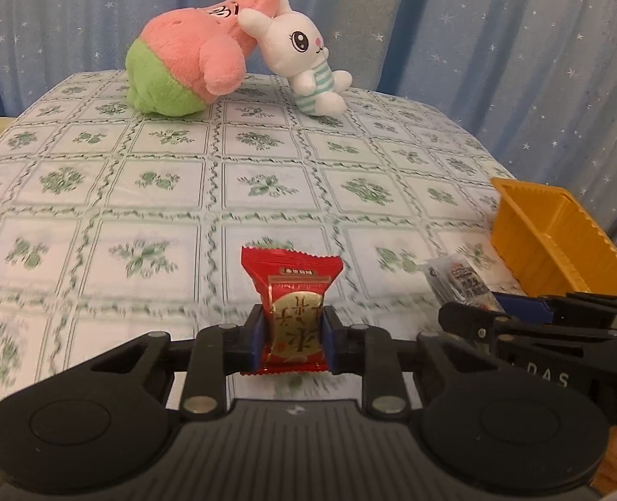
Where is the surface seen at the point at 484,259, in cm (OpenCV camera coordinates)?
(17.7, 1.1, 29.1)

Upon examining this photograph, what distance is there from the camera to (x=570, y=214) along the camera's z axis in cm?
33.9

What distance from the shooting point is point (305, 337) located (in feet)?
0.453

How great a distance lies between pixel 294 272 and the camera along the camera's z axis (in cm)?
14.4

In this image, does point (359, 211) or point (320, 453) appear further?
point (359, 211)

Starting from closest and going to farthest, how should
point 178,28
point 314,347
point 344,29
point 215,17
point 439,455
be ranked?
point 439,455
point 314,347
point 178,28
point 215,17
point 344,29

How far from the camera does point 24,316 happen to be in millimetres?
144

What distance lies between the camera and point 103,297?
0.174 m

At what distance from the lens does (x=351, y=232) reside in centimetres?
27.1

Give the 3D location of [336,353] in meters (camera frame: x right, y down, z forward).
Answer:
(0.009, 0.032, 0.098)

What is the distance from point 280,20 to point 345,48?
0.902 feet

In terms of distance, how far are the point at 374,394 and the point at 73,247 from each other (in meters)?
0.226

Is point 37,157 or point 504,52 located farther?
point 504,52

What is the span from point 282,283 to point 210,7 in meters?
0.391

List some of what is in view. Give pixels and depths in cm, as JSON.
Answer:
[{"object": "orange plastic tray", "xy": [563, 242], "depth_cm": 34.8}, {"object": "gold round label", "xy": [292, 307], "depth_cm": 13.6}, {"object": "striped green shirt", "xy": [324, 82], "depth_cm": 38.8}]

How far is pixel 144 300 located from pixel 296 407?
0.157 m

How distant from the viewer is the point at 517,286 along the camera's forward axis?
27.4cm

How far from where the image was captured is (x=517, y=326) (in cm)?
12.2
